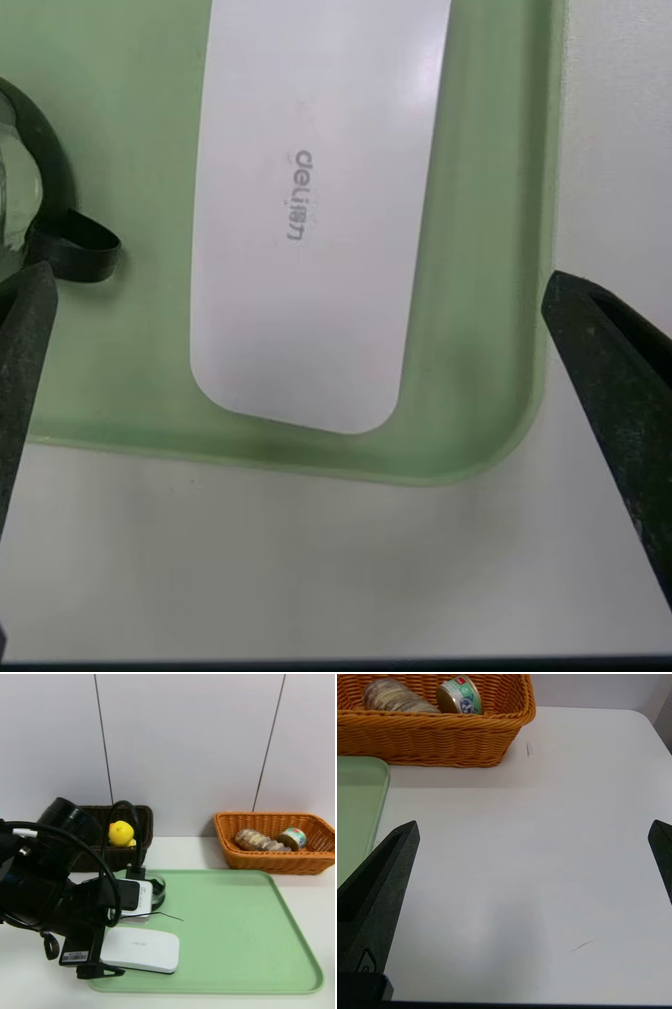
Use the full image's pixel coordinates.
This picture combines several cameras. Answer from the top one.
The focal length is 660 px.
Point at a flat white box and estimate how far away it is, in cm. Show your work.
Pixel: (316, 193)
Endpoints: (197, 164), (425, 190)
Span in the image = sqrt((425 - 197)^2 + (190 - 164)^2) = 229 px
Real span: about 6.1 cm
Depth = focal length * real span / span in the image = 660 * 6.1 / 229 = 17.6 cm
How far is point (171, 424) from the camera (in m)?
0.227
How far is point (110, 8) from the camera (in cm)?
20.7
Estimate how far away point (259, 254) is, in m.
0.178
